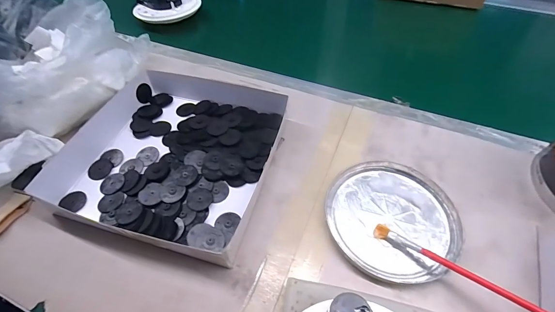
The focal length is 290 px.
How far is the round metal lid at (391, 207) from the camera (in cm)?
29.0
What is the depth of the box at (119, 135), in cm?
33.5
